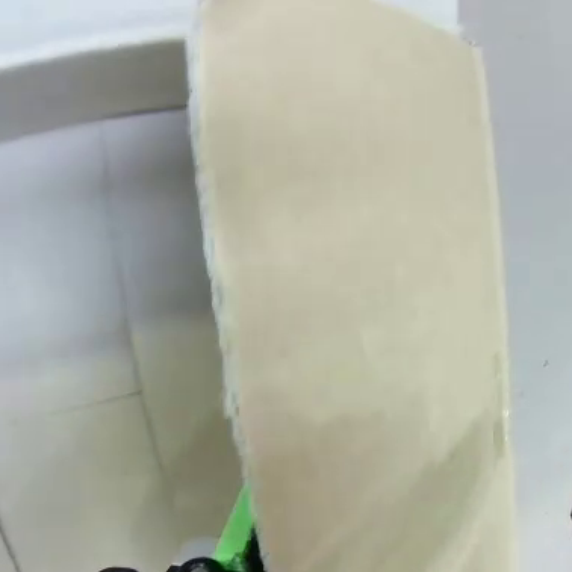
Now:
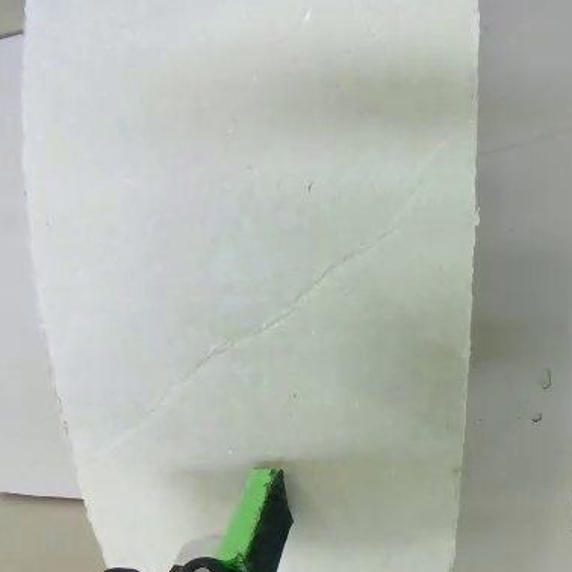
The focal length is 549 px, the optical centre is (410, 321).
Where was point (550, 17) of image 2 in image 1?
out of view
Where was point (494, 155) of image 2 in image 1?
out of view
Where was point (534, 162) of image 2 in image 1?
out of view
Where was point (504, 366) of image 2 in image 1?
out of view
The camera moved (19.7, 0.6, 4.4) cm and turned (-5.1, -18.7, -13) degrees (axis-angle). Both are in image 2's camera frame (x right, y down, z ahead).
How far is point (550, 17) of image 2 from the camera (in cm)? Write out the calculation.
In image 1: out of view, so can't triangulate
Depth by eye: about 21.7 cm
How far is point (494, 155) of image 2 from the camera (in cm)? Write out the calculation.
In image 1: out of view, so can't triangulate
Depth by eye: about 23.4 cm
